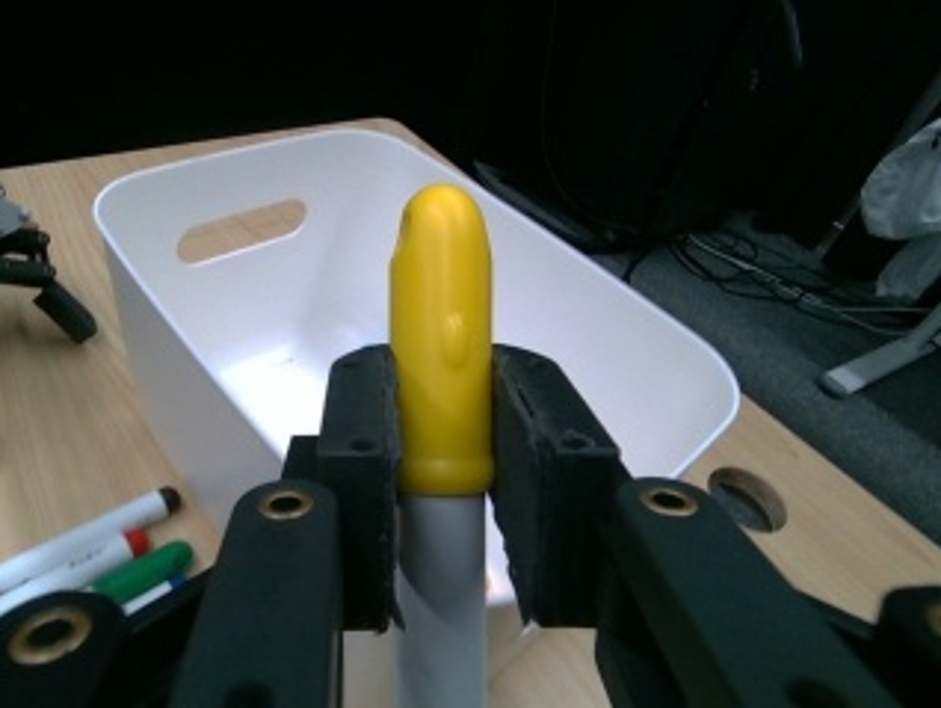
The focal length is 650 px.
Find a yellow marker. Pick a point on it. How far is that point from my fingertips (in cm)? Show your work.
Where the fingertips would meet: pixel (437, 390), depth ≈ 11.2 cm
Yellow marker: pixel (442, 256), depth ≈ 10.3 cm
Forward = object depth − fingertip depth = 10.3 − 11.2 = -0.9 cm
Right of the fingertips ≈ 0.0 cm
Down from the fingertips ≈ -2.2 cm
Distance = √(forward² + right² + down²) = √((-0.9)² + 0.0² + (-2.2)²) = 2.4 cm
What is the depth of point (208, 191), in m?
0.334
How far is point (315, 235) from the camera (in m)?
0.404
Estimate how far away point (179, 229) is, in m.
0.336
